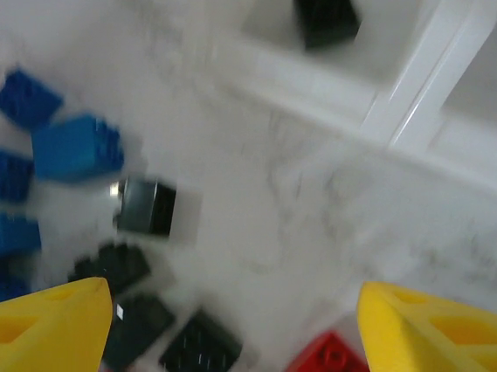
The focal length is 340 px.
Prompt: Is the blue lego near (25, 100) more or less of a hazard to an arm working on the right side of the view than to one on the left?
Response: less

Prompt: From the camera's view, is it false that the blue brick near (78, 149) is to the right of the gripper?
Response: yes

